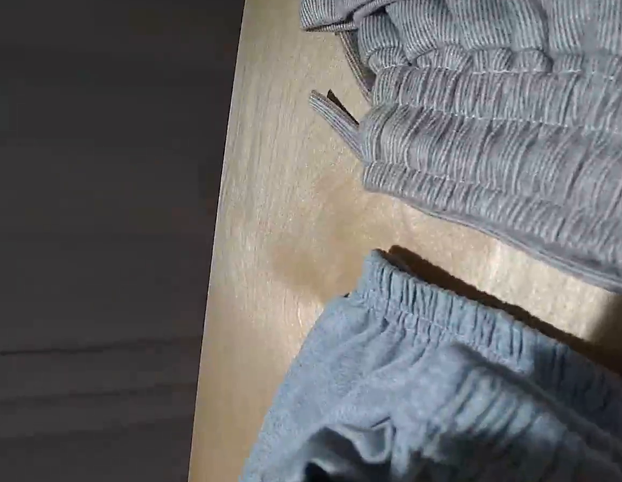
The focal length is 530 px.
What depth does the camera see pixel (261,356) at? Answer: 30.2 cm
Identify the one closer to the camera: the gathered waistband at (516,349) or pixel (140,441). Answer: the gathered waistband at (516,349)
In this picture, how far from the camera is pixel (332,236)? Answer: 24.5 cm
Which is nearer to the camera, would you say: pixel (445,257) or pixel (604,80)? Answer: pixel (604,80)
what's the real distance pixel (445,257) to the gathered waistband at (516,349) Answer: 4.8 cm
